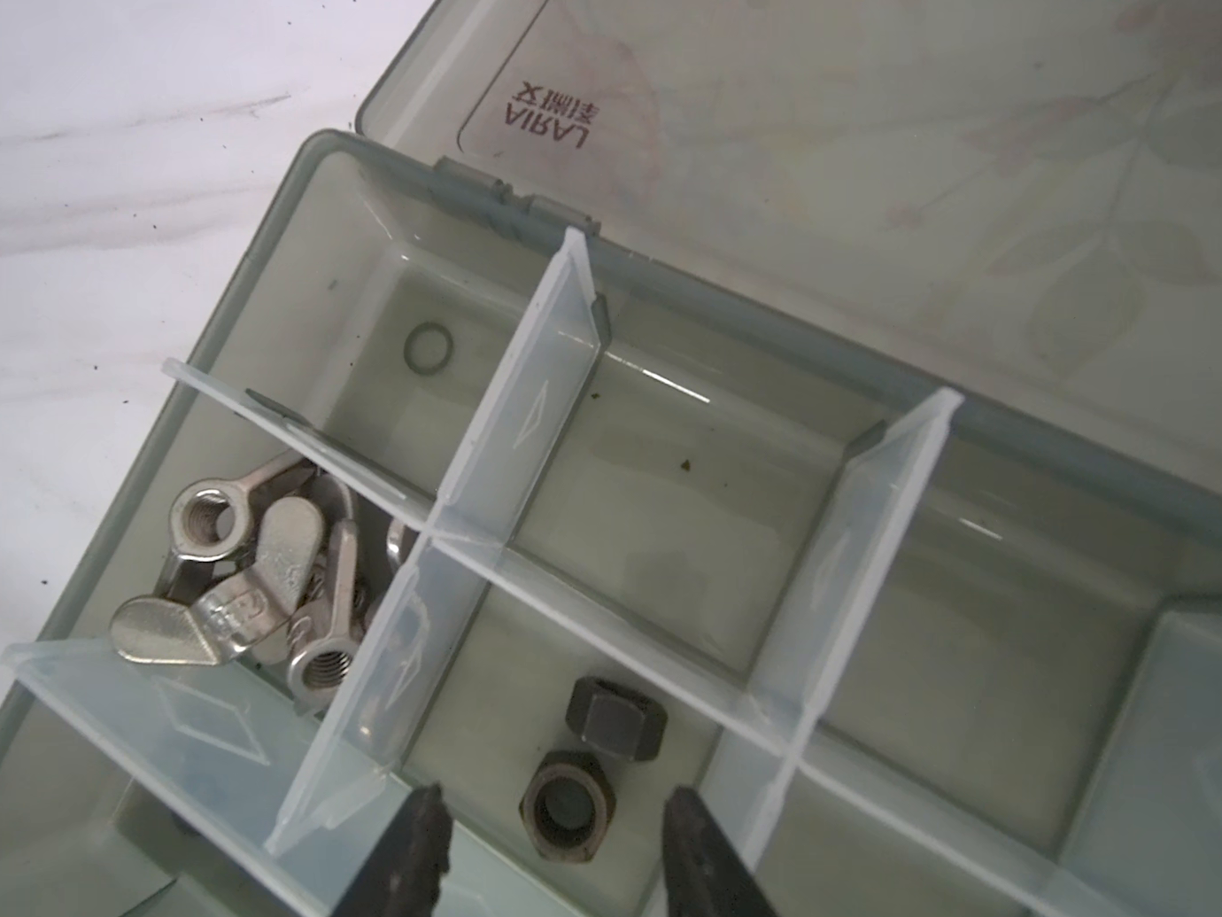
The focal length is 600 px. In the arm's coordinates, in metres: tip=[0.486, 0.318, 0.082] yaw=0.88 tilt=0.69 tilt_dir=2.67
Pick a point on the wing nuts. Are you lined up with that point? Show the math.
Wing nuts: at (243, 579)
Spot straight below the gripper: (579, 748)
Gap right in the picture ≈ -0.079 m
Gap up in the picture ≈ 0.037 m
Picture right, in the arm's axes = (cos(yaw), sin(yaw)) = (cos(0.88), sin(0.88)) = (0.637, 0.771)
Picture up, in the arm's axes = (-sin(yaw), cos(yaw)) = (-0.771, 0.637)
Move = gap right * picture right + gap up * picture up = -0.079 * (0.637, 0.771) + 0.037 * (-0.771, 0.637) = (-0.079, -0.037) m
New position = tip + move = (0.486, 0.318) + (-0.079, -0.037) = (0.407, 0.281) m
Length of the move = sqrt((-0.079)^2 + (-0.037)^2) = 0.087 m
Lined up (within 0.02 m)? 0.087 >= 0.02, so no
